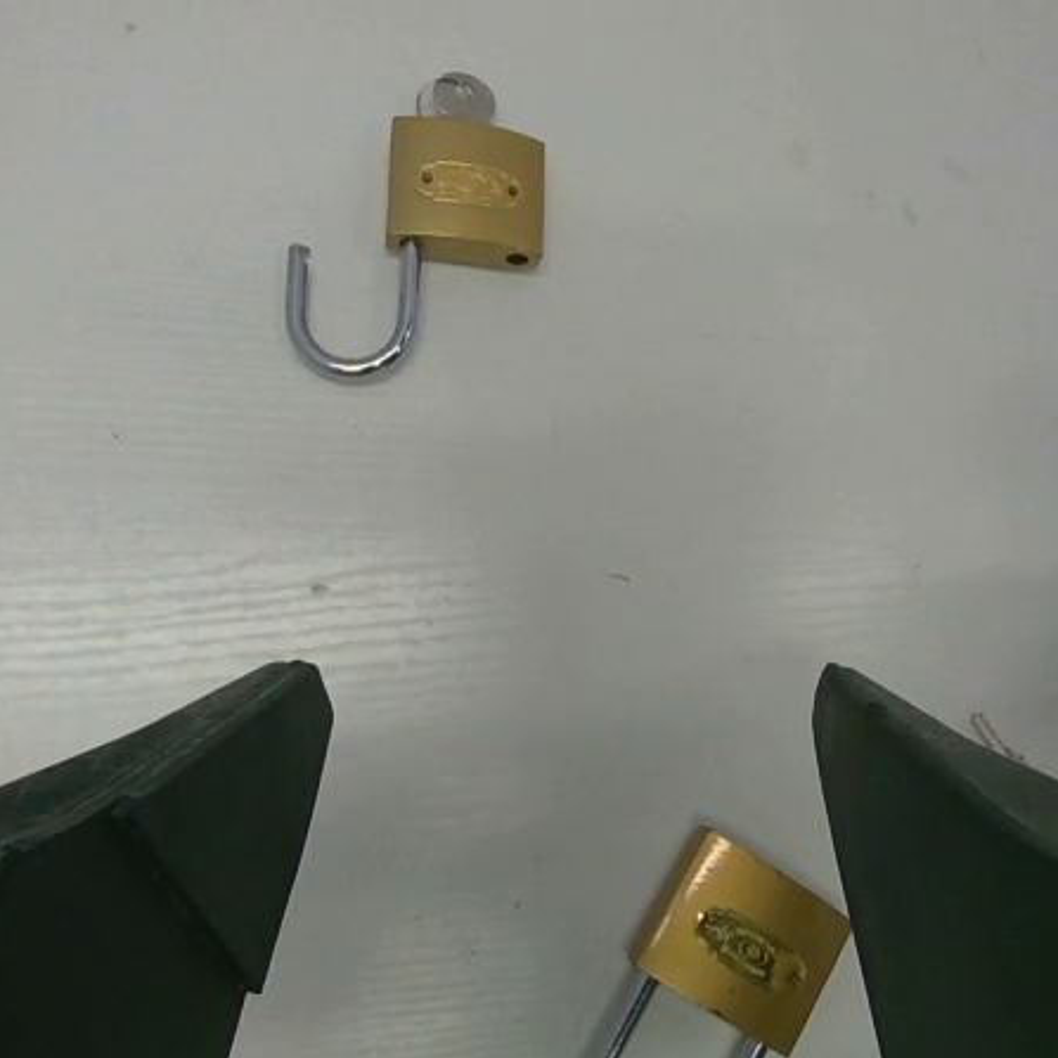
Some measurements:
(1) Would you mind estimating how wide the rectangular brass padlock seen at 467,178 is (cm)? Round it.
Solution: ~5 cm
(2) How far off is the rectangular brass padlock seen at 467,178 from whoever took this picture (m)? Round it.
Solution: ~0.28 m
